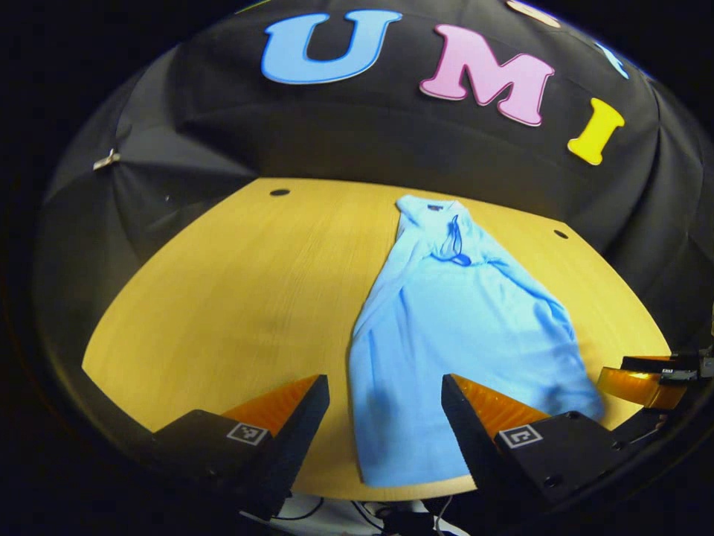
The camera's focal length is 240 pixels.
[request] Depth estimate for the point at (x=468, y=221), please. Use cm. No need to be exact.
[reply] 46 cm
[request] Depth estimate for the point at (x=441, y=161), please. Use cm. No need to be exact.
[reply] 54 cm
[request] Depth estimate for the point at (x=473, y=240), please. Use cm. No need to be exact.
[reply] 40 cm
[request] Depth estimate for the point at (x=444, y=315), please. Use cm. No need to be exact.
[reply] 26 cm
